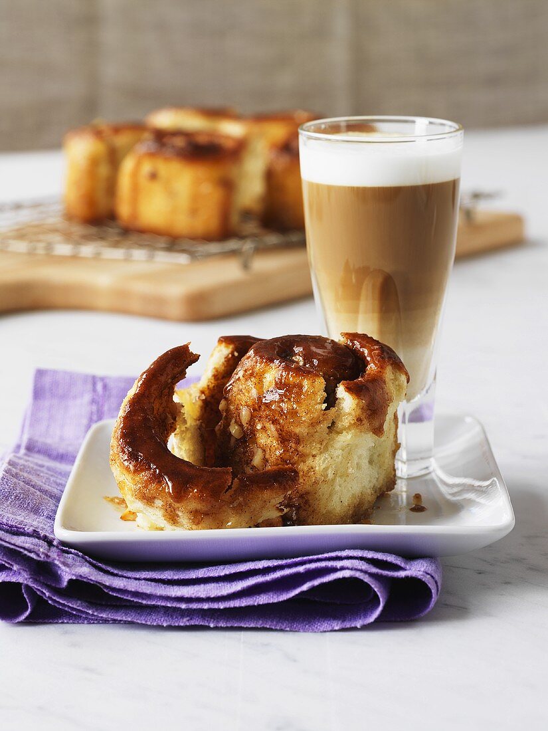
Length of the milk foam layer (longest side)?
around 67 mm
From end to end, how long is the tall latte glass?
around 154 mm
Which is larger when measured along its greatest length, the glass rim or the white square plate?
the white square plate
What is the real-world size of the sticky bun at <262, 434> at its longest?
around 109 mm
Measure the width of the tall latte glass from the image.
around 63 mm
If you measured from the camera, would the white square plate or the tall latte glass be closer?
the white square plate
